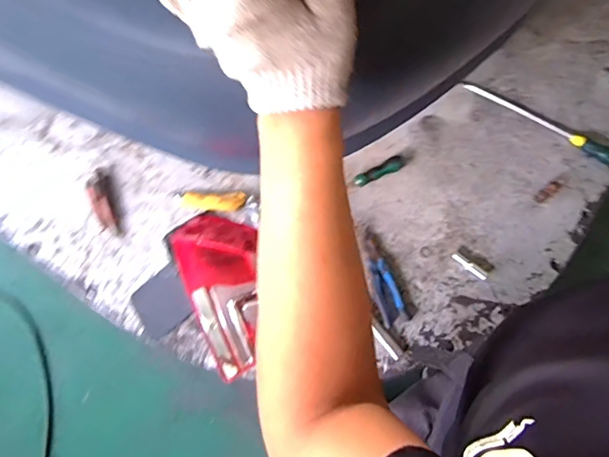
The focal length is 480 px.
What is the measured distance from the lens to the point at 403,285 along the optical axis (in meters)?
0.983

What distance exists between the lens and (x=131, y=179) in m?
1.046

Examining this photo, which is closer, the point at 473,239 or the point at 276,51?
the point at 276,51

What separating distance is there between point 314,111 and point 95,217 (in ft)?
2.637

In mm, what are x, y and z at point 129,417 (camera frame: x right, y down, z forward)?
(-552, 597, 1586)

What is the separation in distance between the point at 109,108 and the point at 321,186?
41.5 cm

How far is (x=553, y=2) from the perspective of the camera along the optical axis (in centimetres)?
118.0

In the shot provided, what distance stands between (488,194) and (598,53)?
49.5cm

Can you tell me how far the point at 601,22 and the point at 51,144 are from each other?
4.381 feet

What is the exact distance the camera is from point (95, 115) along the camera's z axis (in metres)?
0.659

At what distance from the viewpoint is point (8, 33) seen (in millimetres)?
577

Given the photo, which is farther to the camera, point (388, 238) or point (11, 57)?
point (388, 238)

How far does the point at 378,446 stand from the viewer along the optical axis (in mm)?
330

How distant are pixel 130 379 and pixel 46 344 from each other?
0.271 m

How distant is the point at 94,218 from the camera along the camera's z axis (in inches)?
39.51

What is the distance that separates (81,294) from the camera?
988 mm

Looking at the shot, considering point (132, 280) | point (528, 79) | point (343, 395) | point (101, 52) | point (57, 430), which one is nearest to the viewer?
point (343, 395)

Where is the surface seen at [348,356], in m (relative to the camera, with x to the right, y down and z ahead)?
(0.033, 0.095, 0.361)

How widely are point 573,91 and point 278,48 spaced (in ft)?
3.497

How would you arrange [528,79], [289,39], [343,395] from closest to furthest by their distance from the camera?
[289,39], [343,395], [528,79]

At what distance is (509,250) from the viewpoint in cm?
100.2

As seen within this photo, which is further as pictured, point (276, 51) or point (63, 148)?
point (63, 148)

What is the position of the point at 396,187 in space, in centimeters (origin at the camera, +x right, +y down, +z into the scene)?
(20.0, -8.9, 102.9)
